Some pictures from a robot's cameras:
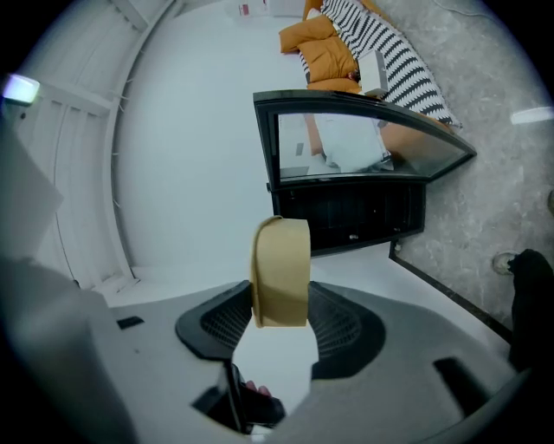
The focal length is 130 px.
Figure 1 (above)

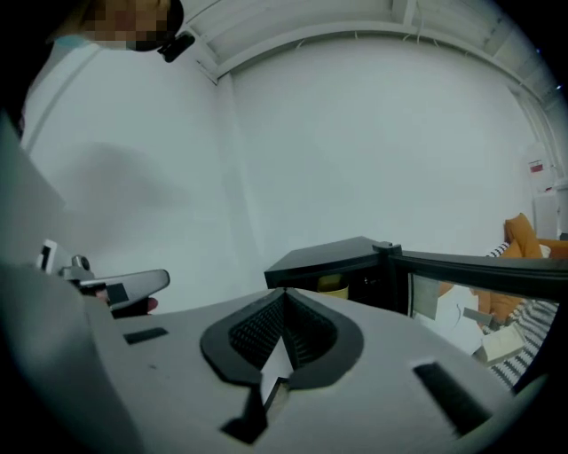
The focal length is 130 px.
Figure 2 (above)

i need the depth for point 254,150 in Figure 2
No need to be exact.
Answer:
~77 centimetres
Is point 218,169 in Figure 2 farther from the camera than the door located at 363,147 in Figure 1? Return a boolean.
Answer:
true
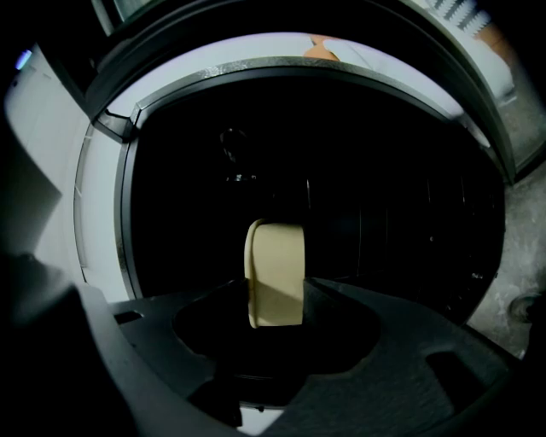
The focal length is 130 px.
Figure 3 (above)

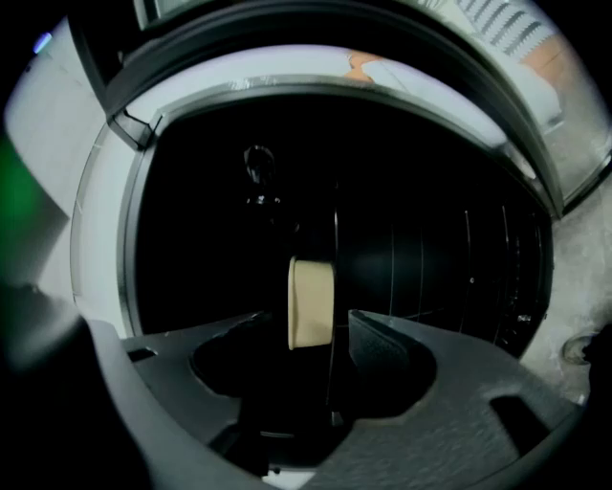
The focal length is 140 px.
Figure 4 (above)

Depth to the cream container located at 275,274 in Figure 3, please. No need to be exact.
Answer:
~10 centimetres
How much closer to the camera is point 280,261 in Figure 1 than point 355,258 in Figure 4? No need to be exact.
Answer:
23 centimetres
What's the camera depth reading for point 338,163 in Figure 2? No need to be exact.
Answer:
~63 centimetres
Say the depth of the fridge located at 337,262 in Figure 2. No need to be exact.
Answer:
~33 centimetres
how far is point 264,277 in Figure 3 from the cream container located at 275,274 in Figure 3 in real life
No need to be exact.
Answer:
~1 centimetre
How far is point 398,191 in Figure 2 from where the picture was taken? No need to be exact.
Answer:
~55 centimetres
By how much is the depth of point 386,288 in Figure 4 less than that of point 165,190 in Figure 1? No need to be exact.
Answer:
55 centimetres
